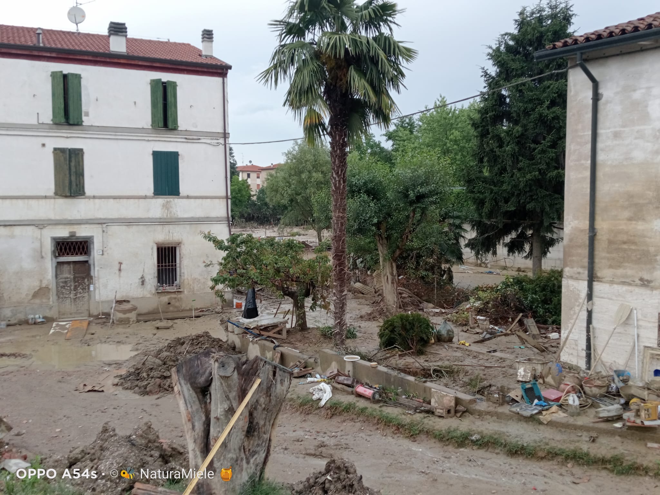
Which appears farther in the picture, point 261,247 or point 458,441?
point 261,247

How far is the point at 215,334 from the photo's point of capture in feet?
55.4

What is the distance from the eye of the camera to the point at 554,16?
19.2m

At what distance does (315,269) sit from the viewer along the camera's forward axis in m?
13.4

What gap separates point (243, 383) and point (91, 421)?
6.45m

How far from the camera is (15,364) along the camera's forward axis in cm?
1345

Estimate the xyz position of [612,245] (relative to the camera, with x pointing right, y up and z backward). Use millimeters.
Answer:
(5476, 47, -9891)

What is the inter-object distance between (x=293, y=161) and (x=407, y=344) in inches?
1141

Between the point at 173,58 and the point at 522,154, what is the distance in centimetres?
1384

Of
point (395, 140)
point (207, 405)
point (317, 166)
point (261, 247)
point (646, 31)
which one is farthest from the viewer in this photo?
point (395, 140)

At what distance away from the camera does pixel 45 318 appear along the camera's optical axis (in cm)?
1800

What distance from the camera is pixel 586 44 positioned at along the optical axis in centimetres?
984

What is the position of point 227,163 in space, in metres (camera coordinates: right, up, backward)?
(-4.12, 3.40, -20.53)

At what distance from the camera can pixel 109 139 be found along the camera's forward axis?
18625 mm

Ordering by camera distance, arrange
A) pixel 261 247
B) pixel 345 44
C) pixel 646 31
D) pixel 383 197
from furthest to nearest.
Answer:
pixel 383 197
pixel 261 247
pixel 345 44
pixel 646 31

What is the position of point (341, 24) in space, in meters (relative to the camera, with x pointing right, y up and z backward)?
(0.26, 5.06, -11.59)

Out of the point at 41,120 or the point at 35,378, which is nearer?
the point at 35,378

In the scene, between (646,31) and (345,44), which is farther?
(345,44)

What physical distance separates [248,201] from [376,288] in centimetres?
4680

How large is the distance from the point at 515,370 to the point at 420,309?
789 centimetres

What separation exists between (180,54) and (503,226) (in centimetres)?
1467

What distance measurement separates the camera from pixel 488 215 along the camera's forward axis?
20.5m

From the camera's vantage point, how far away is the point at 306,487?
5.17m
